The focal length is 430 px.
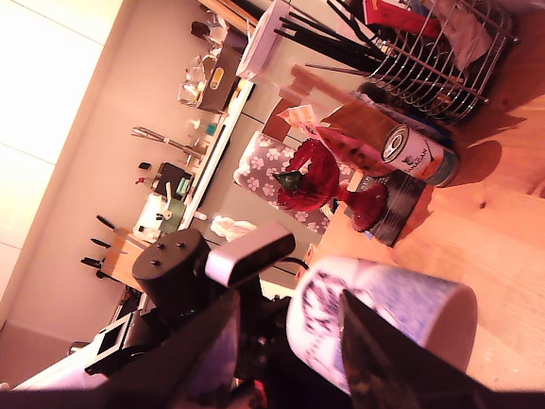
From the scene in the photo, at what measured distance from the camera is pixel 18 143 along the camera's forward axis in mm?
2031

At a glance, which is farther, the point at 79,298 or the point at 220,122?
the point at 79,298

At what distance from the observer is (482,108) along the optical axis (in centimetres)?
56.6

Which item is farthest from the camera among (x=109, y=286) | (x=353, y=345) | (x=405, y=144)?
(x=109, y=286)

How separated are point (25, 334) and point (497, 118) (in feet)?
8.398

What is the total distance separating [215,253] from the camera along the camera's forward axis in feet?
1.004

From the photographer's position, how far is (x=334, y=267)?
234 millimetres

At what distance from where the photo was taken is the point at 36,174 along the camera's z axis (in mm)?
2070

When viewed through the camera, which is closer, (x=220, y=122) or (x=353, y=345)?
(x=353, y=345)

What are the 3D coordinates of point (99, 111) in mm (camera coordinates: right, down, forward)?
(-880, -472, 2229)

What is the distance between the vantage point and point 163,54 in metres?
2.243

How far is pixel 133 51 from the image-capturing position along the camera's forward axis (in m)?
2.213

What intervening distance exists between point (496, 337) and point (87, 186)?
2.231m

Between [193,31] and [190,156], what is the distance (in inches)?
25.03

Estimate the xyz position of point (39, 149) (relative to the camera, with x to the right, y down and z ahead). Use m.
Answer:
(-1.092, -0.257, 2.054)

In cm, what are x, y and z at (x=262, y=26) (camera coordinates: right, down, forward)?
(-1.4, -24.8, 60.6)

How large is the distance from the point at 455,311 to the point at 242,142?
1.788 meters

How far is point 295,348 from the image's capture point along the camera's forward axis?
238 millimetres

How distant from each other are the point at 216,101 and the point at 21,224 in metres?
1.107

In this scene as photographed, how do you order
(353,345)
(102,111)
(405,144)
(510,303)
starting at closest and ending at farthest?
(353,345) → (510,303) → (405,144) → (102,111)

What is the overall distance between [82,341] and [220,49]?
1.748 metres

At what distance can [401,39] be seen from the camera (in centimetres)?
52.4

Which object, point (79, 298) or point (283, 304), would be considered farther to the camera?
point (79, 298)
